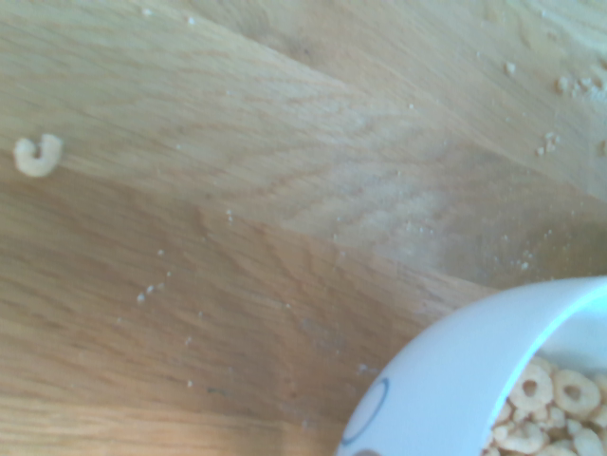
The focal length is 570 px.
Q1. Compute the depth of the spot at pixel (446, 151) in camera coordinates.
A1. ~193 mm

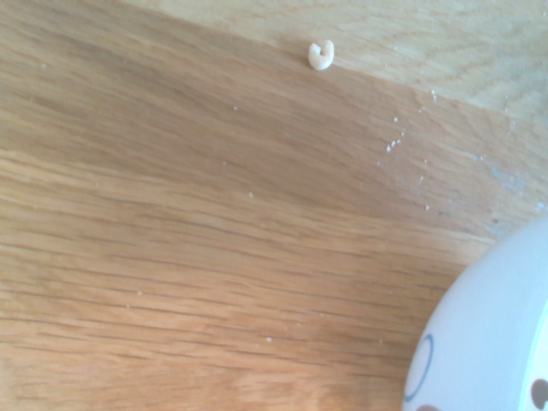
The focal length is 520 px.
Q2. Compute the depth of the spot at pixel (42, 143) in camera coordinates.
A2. ~134 mm

